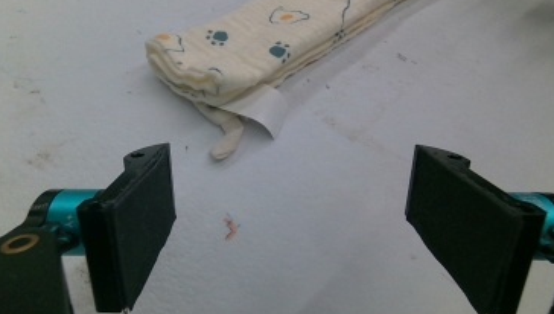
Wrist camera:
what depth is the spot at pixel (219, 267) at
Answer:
0.146 metres
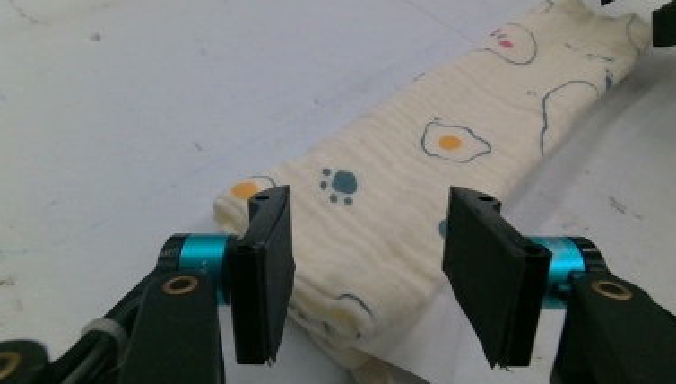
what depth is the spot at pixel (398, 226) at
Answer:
0.134 metres
